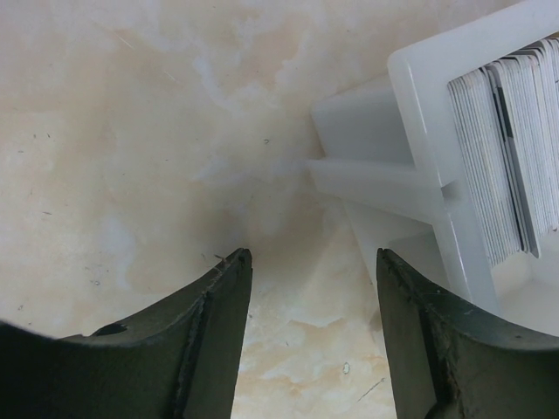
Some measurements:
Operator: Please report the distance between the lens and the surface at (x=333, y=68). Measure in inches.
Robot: about 6.1 in
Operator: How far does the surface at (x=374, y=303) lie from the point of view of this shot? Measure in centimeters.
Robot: about 18.2 cm
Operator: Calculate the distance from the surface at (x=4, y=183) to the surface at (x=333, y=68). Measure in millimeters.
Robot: about 124 mm
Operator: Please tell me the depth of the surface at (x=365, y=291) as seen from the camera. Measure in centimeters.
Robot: about 17.9 cm
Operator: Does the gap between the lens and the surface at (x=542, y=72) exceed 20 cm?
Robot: no
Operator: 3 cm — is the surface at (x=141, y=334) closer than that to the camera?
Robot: no
